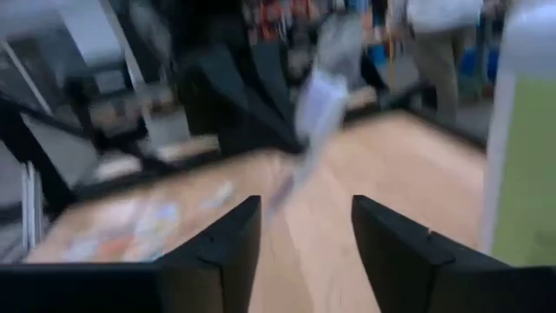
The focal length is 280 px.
gripper advance to level with the green label: 0.069 meters.
TCP lateral offset to the green label: Right: 0.165 meters.
vertical aim offset for the green label, gripper frame: Down: 0.074 meters.
